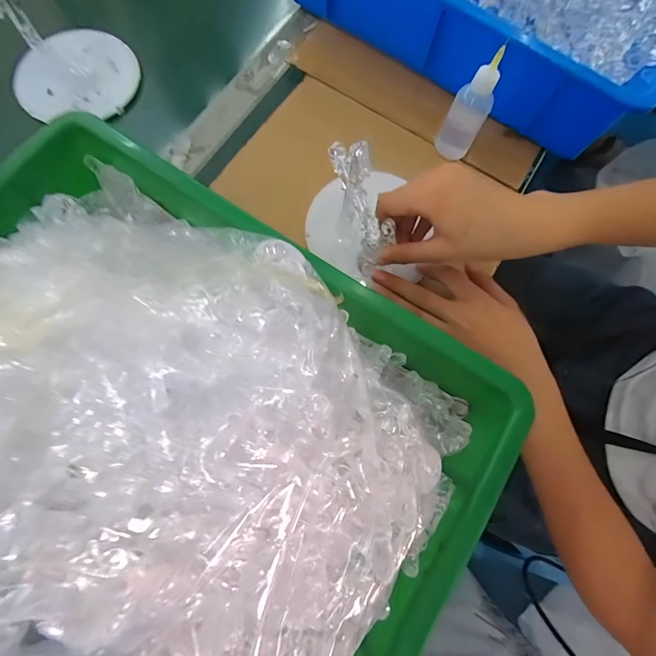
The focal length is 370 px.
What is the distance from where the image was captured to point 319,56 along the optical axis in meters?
0.429

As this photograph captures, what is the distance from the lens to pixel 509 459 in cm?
24.5

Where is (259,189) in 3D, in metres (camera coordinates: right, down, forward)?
(-0.075, -0.154, 0.414)

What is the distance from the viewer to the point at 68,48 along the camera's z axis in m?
0.421

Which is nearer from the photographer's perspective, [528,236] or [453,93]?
[528,236]

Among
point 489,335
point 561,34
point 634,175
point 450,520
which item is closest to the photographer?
point 450,520

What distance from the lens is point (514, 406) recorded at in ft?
0.807

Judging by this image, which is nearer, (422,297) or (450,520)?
(450,520)

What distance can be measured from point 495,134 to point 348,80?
17.5cm

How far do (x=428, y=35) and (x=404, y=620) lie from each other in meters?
0.499

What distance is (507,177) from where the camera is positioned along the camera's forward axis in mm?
403

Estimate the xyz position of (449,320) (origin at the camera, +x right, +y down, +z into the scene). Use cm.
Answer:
(10.5, -0.7, 32.2)

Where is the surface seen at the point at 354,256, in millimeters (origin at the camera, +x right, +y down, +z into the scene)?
(26, -68, 356)

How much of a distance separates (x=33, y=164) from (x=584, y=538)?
52.8cm

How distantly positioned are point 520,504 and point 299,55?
0.588m

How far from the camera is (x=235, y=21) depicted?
1132 mm

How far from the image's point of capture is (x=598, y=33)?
373 mm

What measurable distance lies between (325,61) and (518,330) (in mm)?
366

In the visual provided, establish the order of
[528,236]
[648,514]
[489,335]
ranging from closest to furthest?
[528,236] → [489,335] → [648,514]

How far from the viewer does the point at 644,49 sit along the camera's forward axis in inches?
14.40

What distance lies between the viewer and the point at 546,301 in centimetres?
49.1

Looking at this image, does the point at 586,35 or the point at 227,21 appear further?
the point at 227,21

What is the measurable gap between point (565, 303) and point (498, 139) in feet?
0.738
